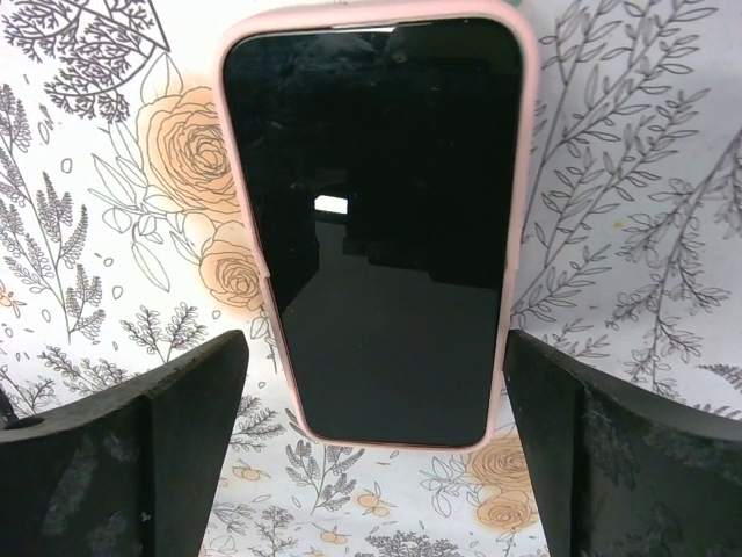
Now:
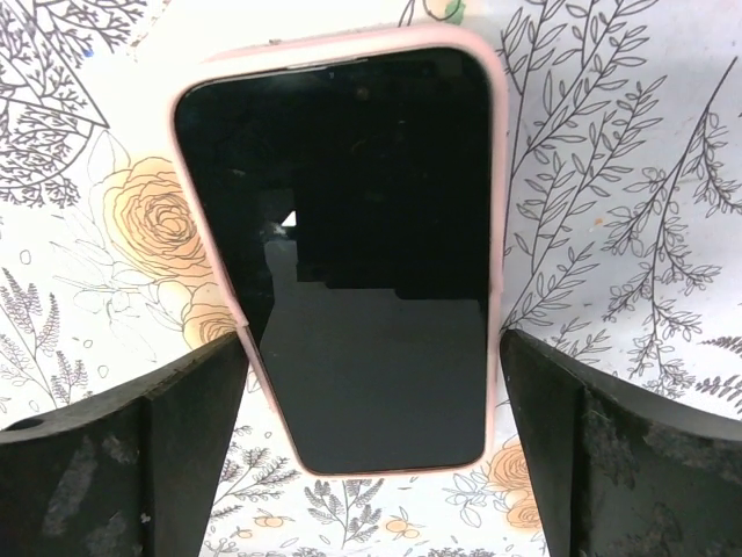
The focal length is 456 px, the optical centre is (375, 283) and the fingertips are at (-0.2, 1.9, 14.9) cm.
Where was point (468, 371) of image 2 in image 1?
[478, 351]
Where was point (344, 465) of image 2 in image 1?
[347, 433]
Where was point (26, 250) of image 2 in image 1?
[68, 158]
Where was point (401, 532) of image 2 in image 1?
[371, 507]
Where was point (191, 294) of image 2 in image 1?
[215, 229]
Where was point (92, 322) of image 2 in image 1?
[116, 240]
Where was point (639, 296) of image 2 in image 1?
[645, 307]
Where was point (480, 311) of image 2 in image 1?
[495, 293]
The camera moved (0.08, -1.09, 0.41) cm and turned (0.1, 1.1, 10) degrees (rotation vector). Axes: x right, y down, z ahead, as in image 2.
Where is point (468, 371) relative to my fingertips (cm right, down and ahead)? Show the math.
Match in image 1: (478, 351)
Lens distortion: small
With the camera's turn undone = (478, 351) rotated by (-0.1, -1.1, -10) degrees = (479, 333)
Disparity in y = 333 - 371 = -38 px
Pixels from centre = 333 - 283 = 50 px
Depth = (focal length × move down - pixels from centre × move ahead) / disparity = (456 × (-1.09) - 50 × 0.41) / (-38) = (-497.04 - 20.5) / (-38) = -517.54 / (-38) = 13.6 cm
Right of the camera = (x - centre x) × depth / focal length = (468 - 375) × 13.6 / 456 = 2.8 cm
Down from the camera = (y - centre y) × depth / focal length = (371 - 283) × 13.6 / 456 = 2.6 cm
Offset = (right, down, depth) - fingertips = (2.8, 2.6, 13.6) - (-0.2, 1.9, 14.9) = (3.0, 0.7, -1.3) cm
Is that point where the fingertips would close? maybe
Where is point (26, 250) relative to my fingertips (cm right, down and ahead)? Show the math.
Match in image 1: (68, 158)
Lens distortion: small
With the camera's turn undone = (68, 158) rotated by (-0.1, -1.1, -10) degrees = (38, 214)
Disparity in y = 214 - 250 = -36 px
Pixels from centre = 214 - 283 = -69 px
Depth = (focal length × move down - pixels from centre × move ahead) / disparity = (456 × (-1.09) - (-69) × 0.41) / (-36) = (-497.04 - (-28.29)) / (-36) = -468.75 / (-36) = 13.0 cm
Right of the camera ≈ -10.1 cm
Down from the camera ≈ -1.0 cm
Offset = (right, down, depth) - fingertips = (-10.1, -1.0, 13.0) - (-0.2, 1.9, 14.9) = (-9.9, -2.9, -1.9) cm
Is that point where the fingertips would close? no
